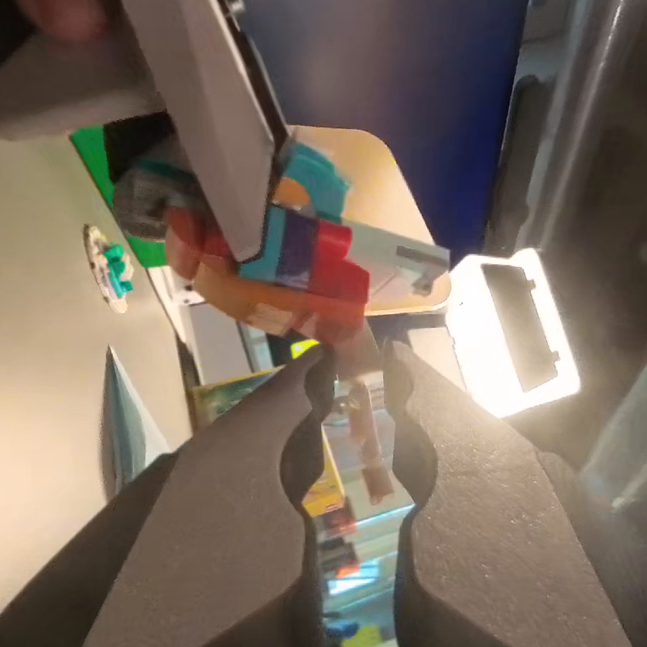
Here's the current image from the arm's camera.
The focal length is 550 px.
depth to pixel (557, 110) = 3.02 m
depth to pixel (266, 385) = 0.12 m
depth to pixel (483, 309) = 0.72 m
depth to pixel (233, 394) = 0.68 m
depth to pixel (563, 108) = 2.99 m
